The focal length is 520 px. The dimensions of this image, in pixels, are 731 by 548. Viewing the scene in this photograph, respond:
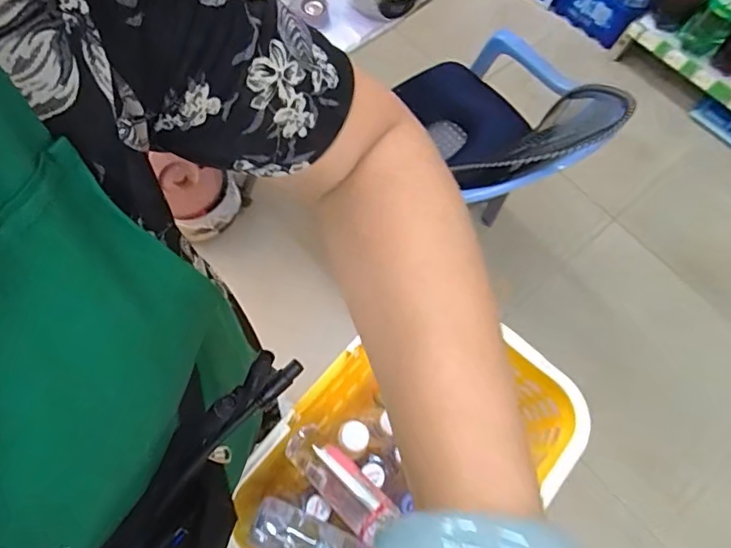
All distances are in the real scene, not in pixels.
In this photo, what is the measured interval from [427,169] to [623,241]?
1625mm

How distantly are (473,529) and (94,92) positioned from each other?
0.189 m

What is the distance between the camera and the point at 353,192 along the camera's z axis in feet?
0.847

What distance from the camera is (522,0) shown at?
6.369 ft

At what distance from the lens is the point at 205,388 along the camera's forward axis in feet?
1.262

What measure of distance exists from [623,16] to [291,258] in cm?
134.1

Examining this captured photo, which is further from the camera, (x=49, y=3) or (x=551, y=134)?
(x=551, y=134)

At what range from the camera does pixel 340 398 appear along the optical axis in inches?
33.58

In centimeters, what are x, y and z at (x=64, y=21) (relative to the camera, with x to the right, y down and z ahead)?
(-9.7, -8.1, 15.7)

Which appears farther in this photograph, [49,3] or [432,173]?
[432,173]

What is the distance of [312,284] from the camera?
1.440 m

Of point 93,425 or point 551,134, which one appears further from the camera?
point 551,134

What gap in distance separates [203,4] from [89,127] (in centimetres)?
6.4

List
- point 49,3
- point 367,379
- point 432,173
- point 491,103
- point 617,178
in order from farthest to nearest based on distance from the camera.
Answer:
1. point 617,178
2. point 491,103
3. point 367,379
4. point 432,173
5. point 49,3

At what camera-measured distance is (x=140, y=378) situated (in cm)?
23.1

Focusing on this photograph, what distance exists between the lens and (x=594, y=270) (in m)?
1.706

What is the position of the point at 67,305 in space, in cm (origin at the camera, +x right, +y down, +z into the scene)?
(-11.3, 1.2, 18.7)

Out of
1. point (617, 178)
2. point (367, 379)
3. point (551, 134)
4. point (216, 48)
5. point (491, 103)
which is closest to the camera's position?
point (216, 48)

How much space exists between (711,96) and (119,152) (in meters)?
1.960

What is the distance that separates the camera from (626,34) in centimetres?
176.1

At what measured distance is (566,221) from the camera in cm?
170.1

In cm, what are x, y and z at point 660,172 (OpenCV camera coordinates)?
(89.7, -31.7, 172.4)

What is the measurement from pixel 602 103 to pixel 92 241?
3.453ft
